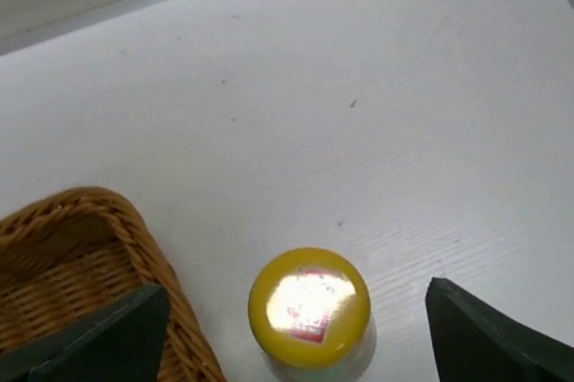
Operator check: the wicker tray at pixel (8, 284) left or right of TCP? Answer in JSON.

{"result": "left"}

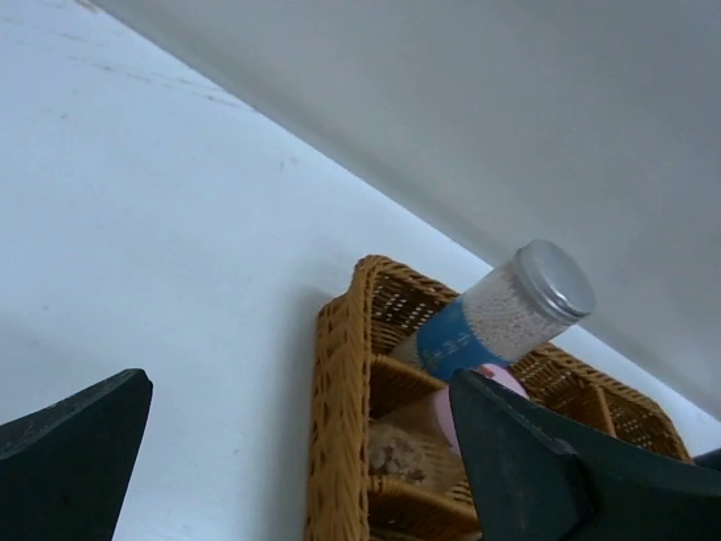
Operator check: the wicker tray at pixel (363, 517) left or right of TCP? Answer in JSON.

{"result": "right"}

